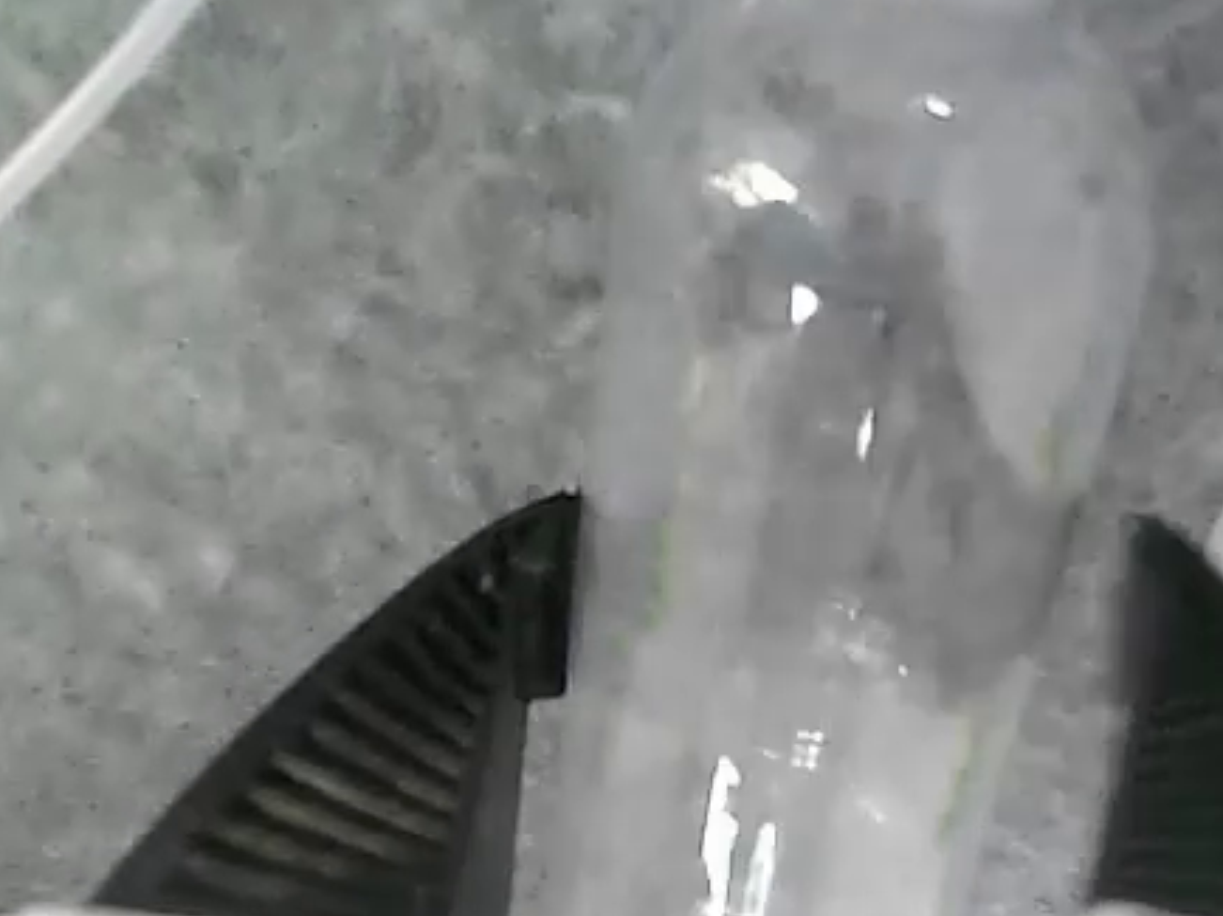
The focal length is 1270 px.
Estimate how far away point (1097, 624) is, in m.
0.141
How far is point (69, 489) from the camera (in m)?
0.141
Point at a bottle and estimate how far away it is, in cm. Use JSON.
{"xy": [883, 218], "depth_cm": 11.2}
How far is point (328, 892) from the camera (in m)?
0.083
